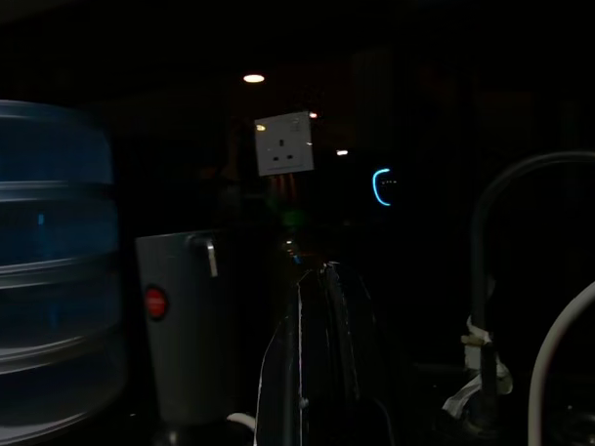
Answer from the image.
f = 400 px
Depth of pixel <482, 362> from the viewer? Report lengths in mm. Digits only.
377

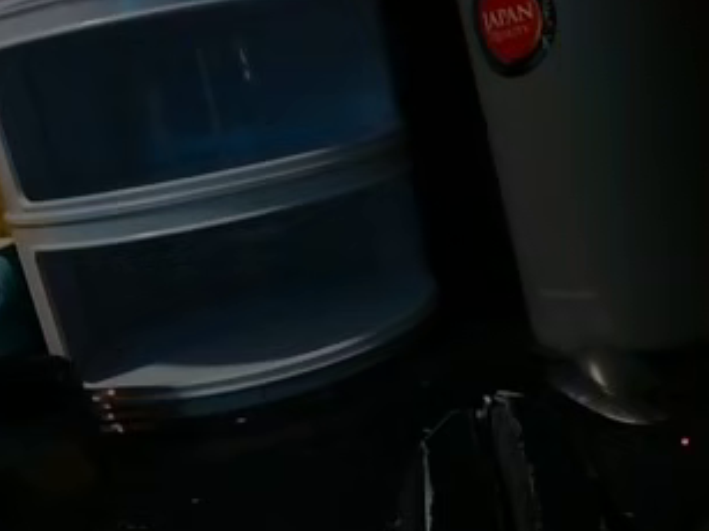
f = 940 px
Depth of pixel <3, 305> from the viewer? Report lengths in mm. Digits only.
655

